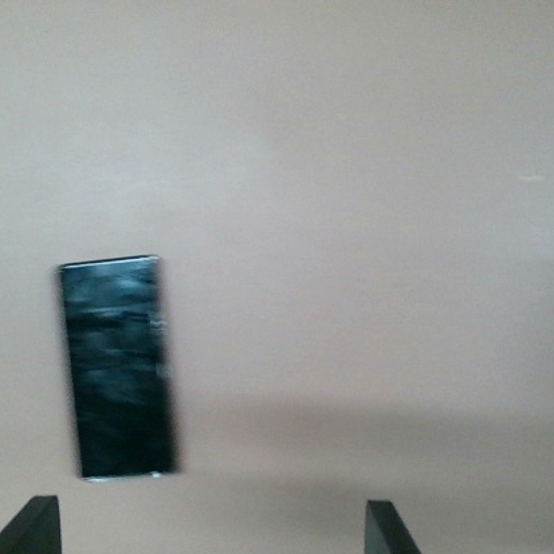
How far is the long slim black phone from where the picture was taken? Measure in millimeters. 377
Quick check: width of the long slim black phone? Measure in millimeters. 71
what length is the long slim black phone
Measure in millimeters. 160
